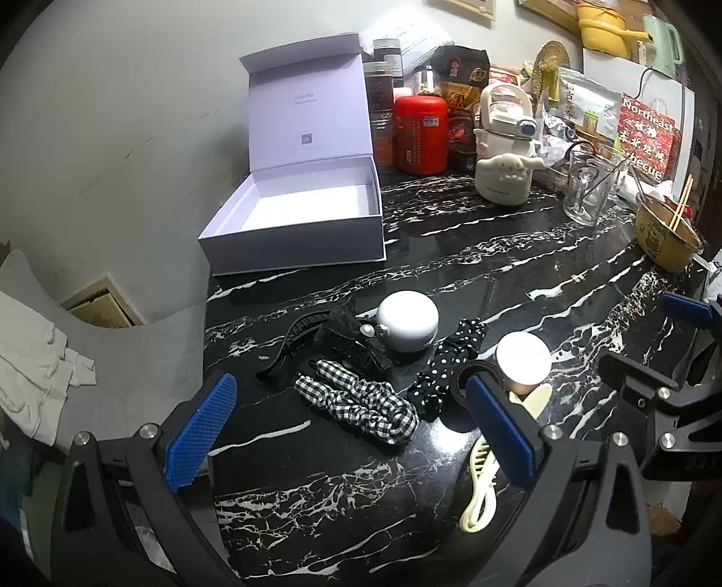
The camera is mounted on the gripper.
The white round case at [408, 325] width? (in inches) approx. 2.0 inches
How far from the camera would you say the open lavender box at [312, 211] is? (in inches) approx. 16.4 inches
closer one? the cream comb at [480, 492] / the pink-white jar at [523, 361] the cream comb
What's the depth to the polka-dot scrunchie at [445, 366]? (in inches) approx. 7.3 inches
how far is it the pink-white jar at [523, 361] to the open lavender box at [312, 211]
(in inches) approx. 13.9 inches
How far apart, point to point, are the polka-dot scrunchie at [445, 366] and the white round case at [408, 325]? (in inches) approx. 1.6 inches
